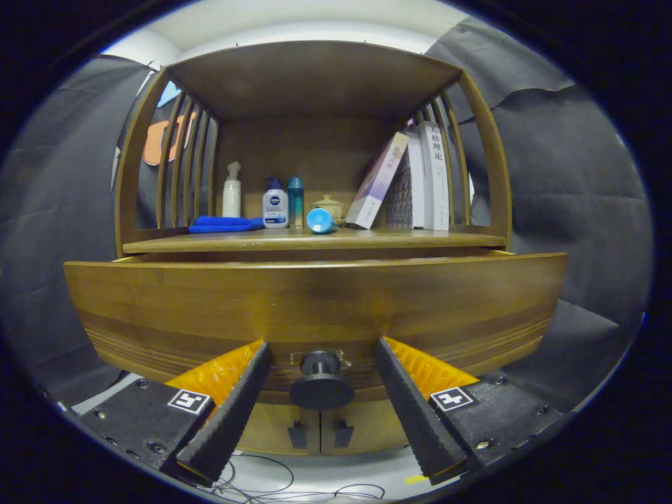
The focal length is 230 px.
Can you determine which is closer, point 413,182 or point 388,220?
point 413,182

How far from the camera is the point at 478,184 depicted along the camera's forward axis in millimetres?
786

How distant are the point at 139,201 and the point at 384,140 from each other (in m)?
1.100

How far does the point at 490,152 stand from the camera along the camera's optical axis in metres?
0.251

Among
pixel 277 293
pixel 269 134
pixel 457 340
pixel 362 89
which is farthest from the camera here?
pixel 269 134

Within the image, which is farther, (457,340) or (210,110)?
(210,110)

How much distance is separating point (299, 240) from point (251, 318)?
0.388 ft

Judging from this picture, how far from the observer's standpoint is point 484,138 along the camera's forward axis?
0.826ft

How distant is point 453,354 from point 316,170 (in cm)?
57.2

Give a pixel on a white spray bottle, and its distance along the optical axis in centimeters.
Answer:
(232, 192), 51.0 centimeters

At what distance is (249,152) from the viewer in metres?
0.541

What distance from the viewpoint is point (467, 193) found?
1.135 ft

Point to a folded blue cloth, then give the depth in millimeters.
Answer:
(224, 225), 425 millimeters

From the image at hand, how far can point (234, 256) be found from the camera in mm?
233

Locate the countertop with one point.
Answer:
(316, 241)

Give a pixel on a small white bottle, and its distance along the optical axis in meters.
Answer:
(275, 205), 0.529 meters

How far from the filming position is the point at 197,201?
45.7cm

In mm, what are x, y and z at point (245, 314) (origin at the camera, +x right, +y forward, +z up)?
(-59, 133, -47)

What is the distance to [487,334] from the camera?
160 millimetres

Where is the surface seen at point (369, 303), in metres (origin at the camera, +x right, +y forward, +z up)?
(0.022, 0.140, -0.038)

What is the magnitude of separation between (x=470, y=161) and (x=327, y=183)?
70.6 cm
